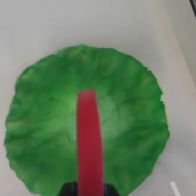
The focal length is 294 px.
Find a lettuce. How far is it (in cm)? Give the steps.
Location: (44, 135)
Edge pixels: (6, 123), (167, 120)
Span in pixels = sqrt((167 - 6)**2 + (123 - 120)**2) = 161 px
True span ~ 11.8 cm
Distance = focal length * true span / span in pixels = 294 * 11.8 / 161 = 21.5 cm
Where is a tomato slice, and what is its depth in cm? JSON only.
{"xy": [90, 142], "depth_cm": 9.8}
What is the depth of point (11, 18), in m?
0.22
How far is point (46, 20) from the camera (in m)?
0.23
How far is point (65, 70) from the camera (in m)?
0.21
